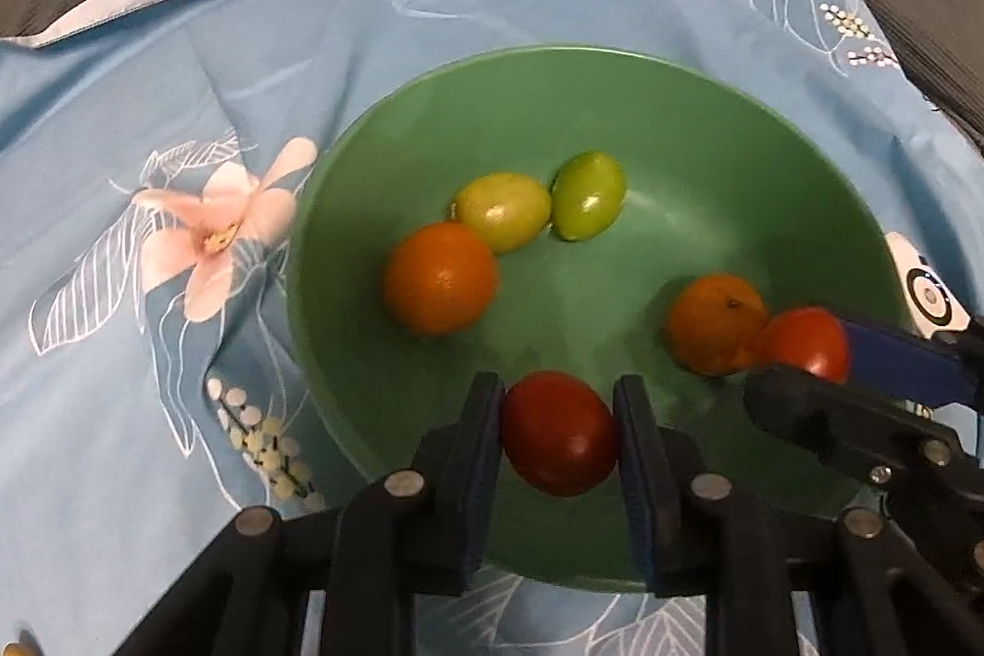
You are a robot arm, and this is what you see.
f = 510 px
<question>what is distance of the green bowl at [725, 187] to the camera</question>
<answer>23.0 centimeters</answer>
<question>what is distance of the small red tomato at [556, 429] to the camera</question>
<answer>10.1 centimeters</answer>
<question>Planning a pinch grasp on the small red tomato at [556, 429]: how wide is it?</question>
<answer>2.4 centimeters</answer>
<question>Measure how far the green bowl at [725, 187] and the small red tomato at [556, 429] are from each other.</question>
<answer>16.7 centimeters</answer>
